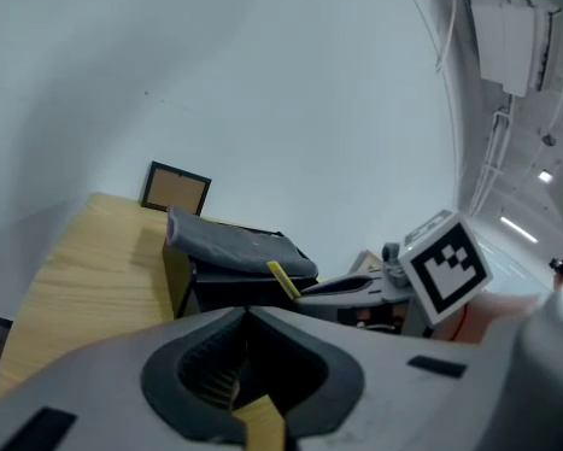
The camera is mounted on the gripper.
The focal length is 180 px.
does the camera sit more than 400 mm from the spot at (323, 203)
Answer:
yes
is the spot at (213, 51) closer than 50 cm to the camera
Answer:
yes
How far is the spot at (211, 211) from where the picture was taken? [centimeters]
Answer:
The estimated depth of the spot at (211, 211) from the camera is 47.6 cm.
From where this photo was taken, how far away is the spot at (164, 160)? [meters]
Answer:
The camera sees the spot at (164, 160) at a depth of 0.344 m.
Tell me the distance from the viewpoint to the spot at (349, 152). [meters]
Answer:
The spot at (349, 152) lies at roughly 0.669 m from the camera.
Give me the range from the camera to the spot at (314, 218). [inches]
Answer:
From the viewpoint of this photo, the spot at (314, 218) is 29.0 in away.
